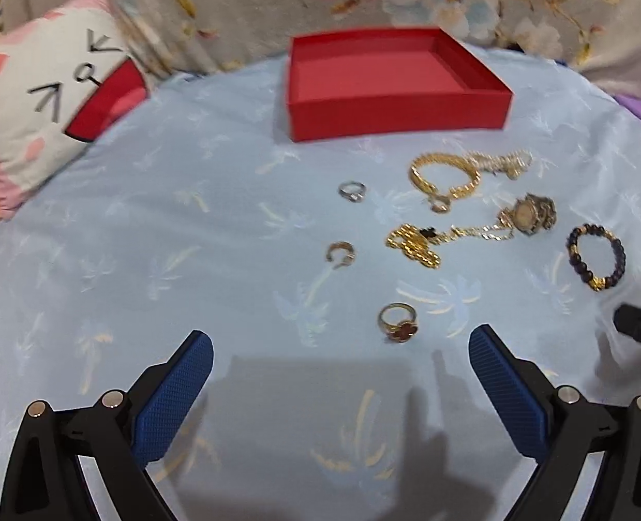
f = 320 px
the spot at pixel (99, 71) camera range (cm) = 35.9
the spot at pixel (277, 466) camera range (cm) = 12.5
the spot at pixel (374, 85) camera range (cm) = 37.0
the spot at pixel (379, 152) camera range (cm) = 28.0
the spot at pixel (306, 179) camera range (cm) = 26.4
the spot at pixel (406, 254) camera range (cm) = 19.8
